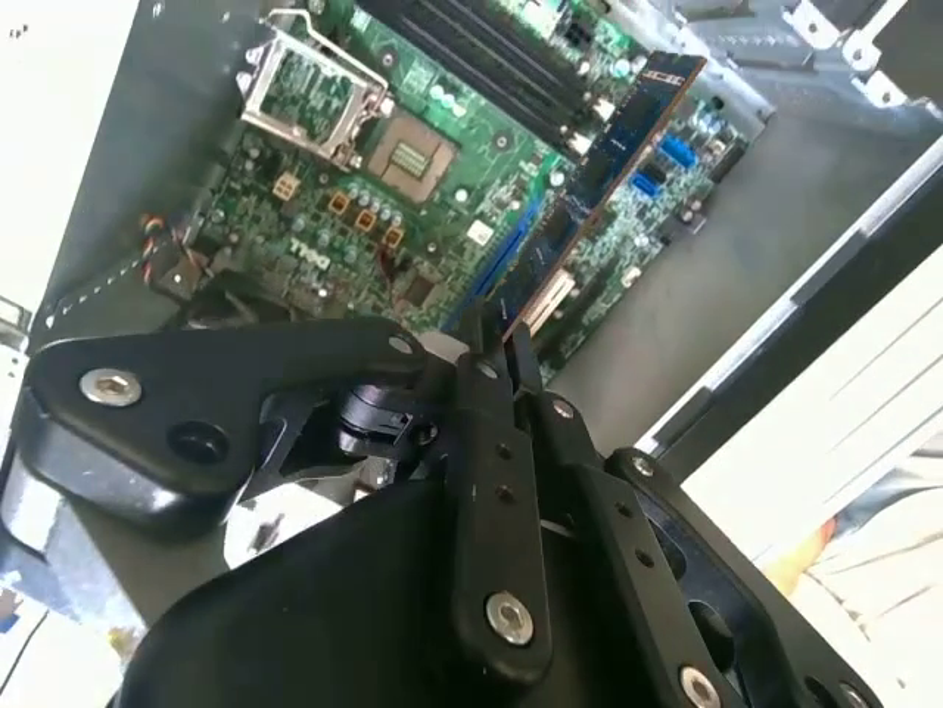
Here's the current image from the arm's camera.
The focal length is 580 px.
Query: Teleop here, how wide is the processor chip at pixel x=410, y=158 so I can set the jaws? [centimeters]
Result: 4.0 centimeters
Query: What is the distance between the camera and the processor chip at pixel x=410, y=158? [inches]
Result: 13.1 inches
